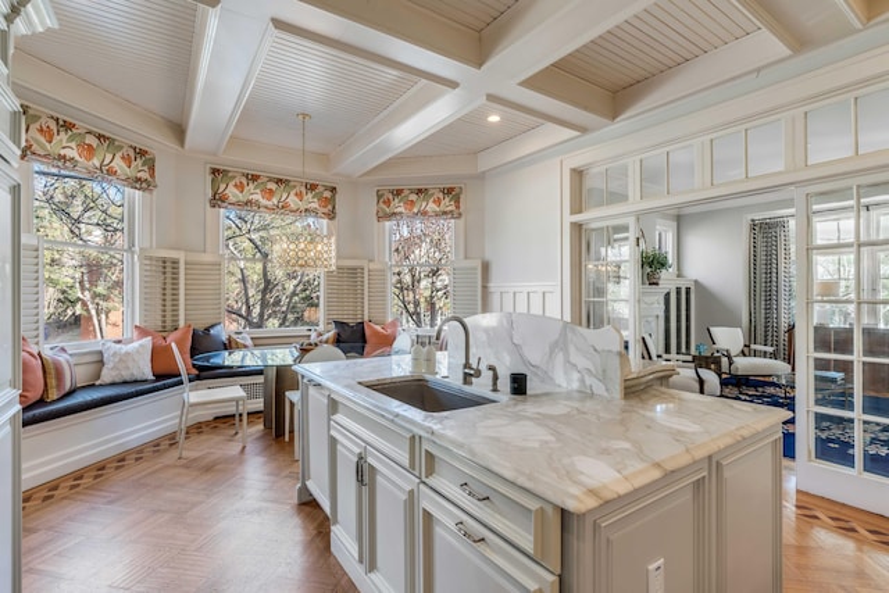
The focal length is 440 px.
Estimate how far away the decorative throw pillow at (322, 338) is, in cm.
482.6
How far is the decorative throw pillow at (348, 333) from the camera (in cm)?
527.7
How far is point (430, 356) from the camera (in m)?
2.23
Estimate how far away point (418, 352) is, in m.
2.24
